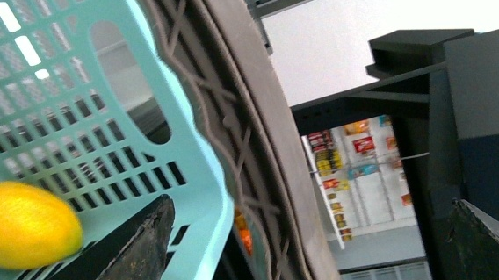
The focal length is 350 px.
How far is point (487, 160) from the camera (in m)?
0.275
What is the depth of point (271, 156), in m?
0.088
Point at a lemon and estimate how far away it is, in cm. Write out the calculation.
Position in the image: (31, 228)
Opposite edges: (41, 188), (41, 267)
Apparent size = 267 - 188 = 79 px
Physical size ≈ 6.3 cm
Distance = focal length * physical size / apparent size = 350 * 6.3 / 79 = 27.9 cm
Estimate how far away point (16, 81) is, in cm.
28.7
